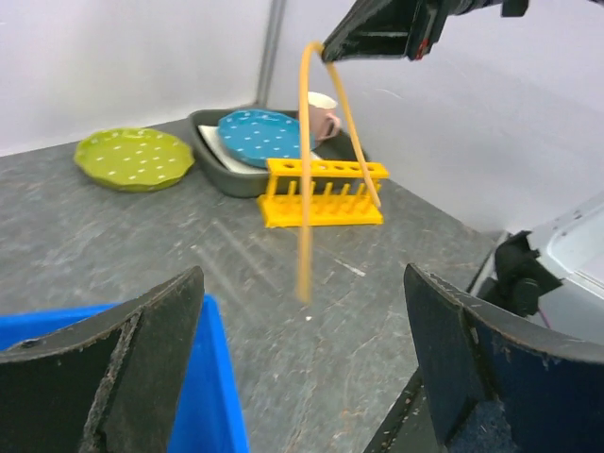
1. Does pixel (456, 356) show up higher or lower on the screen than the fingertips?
Lower
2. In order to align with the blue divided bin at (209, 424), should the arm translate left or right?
Left
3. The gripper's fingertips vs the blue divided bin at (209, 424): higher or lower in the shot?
Higher
